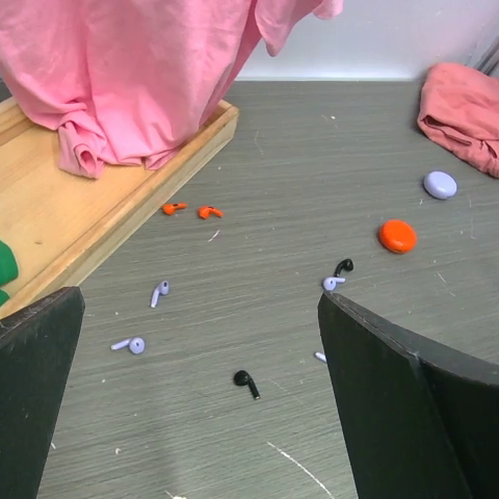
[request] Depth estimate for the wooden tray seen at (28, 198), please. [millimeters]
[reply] 497
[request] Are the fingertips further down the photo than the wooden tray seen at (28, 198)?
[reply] yes
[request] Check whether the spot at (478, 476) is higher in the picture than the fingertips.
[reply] no
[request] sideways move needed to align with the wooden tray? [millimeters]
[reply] left 215
